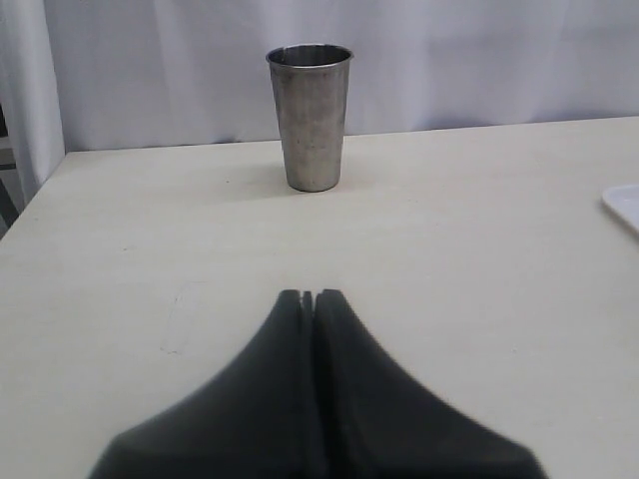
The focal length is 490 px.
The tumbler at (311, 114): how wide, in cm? about 7.1 cm
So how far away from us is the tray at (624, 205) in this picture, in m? about 0.502 m
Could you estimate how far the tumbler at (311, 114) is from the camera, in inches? about 19.4 in
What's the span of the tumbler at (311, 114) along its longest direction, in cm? about 16.0 cm
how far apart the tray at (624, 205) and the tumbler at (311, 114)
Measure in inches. about 13.0 in
